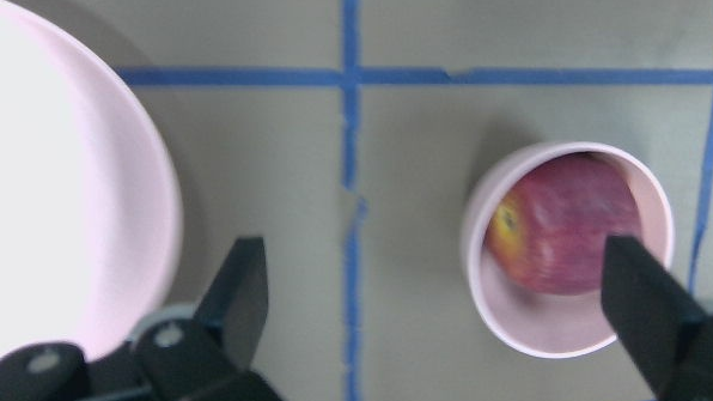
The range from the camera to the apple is 27.6 centimeters.
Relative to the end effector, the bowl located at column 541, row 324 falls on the right.
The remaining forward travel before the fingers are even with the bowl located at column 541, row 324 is 13.2 centimeters.
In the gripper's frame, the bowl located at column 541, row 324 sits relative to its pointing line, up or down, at 10.3 centimeters down.
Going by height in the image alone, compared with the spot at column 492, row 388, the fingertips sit higher.
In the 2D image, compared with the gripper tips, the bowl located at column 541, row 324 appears lower.
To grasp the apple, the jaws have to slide right.
